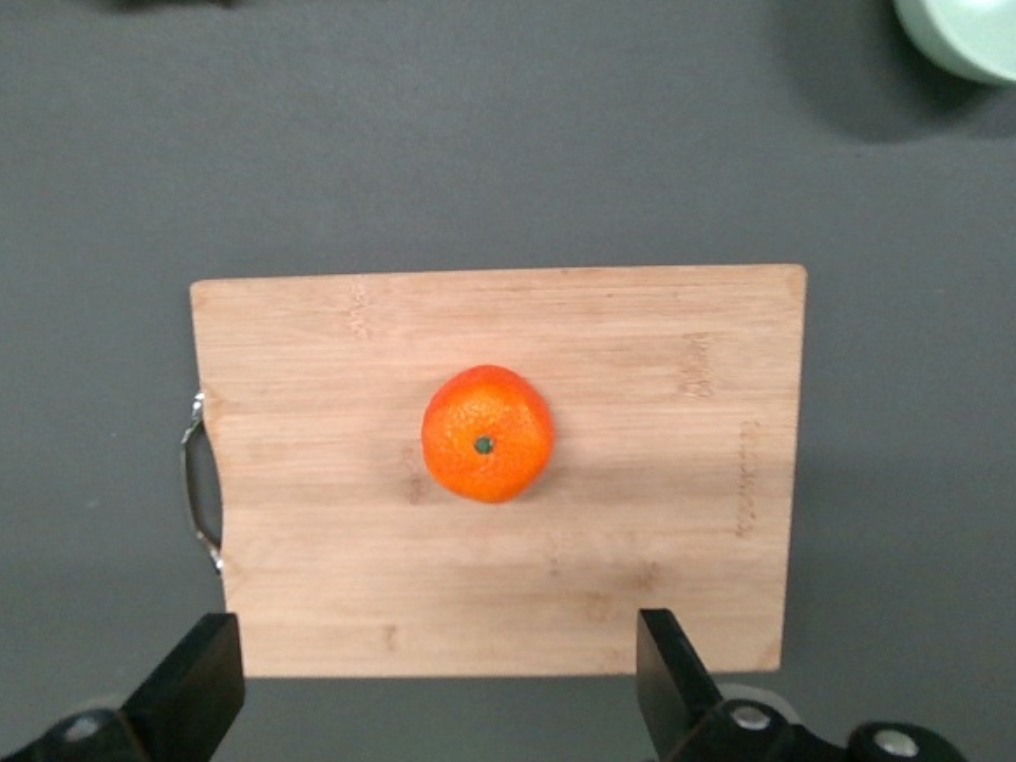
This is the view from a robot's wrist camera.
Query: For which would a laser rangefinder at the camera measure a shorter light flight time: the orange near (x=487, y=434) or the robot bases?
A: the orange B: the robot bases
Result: B
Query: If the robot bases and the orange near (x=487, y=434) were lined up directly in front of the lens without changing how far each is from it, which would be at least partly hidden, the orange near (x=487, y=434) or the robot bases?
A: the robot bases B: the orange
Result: B
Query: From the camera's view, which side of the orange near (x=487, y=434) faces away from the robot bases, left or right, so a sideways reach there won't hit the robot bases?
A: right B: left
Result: A
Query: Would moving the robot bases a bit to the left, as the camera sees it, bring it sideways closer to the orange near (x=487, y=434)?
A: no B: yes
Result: A
